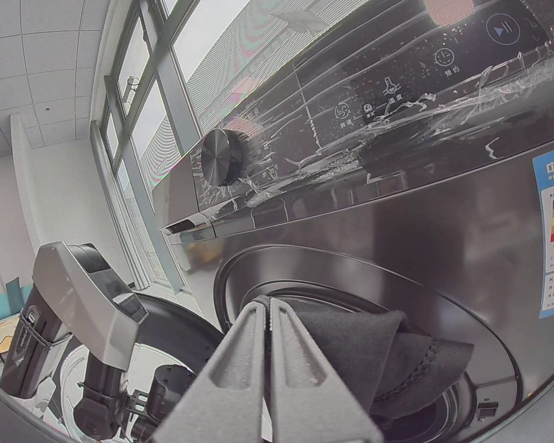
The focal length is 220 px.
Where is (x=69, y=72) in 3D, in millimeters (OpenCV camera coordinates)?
(-2383, -1595, 1541)

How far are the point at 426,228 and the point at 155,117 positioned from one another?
6.917 feet

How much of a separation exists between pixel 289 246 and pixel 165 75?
1.56m

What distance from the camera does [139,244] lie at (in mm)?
3157

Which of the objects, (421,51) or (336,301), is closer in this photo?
(421,51)

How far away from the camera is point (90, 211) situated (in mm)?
2924

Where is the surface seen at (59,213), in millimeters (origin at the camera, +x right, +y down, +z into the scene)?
(-3397, 21, 2594)

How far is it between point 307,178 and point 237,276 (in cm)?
19.5

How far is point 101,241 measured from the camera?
299.6 cm

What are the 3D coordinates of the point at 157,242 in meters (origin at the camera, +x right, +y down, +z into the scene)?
(-1.324, 0.265, 2.326)

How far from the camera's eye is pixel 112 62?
1.80 meters

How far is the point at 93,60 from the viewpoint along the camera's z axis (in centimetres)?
161.5

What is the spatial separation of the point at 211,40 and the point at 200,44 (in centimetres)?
11.4

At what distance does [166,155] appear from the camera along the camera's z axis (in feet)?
5.61

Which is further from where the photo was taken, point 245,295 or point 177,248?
point 177,248

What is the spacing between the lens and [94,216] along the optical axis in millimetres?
2950

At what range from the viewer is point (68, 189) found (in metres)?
2.70

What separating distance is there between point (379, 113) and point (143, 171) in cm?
264.8

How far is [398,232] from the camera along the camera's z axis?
0.14 metres

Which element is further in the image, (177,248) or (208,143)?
(177,248)

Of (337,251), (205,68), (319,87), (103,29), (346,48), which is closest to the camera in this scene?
(346,48)

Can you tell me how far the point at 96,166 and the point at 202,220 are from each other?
410.3 centimetres

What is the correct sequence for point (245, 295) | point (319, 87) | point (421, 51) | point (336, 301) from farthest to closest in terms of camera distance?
point (245, 295), point (336, 301), point (319, 87), point (421, 51)
